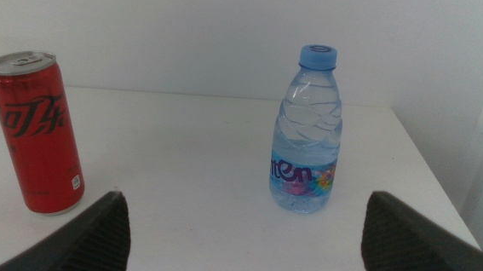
**how far is the can off the gripper centerline, left or right? I need it in mm. Digits only. Count right as positive.**
-170

**how far ahead of the gripper tips is the can along its axis
I need it in mm. Digits only.**
204

